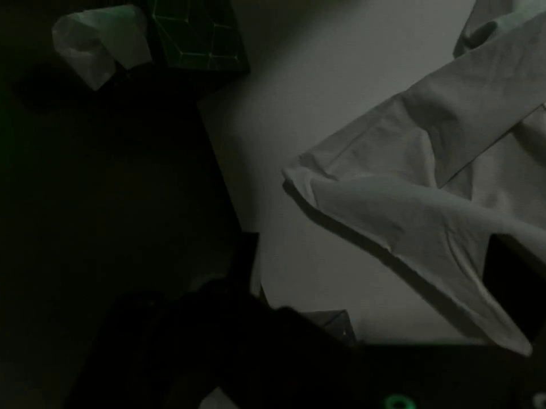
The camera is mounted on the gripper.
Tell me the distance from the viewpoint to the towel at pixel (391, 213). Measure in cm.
About 42.5 cm from the camera.
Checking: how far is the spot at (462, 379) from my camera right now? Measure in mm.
It's 83 mm away.
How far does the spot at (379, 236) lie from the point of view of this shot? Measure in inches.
17.6 in from the camera.
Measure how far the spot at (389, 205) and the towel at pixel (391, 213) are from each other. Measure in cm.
The distance is about 1.0 cm.
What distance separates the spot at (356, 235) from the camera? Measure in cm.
I'd say 50.2 cm.
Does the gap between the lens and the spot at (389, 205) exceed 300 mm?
yes
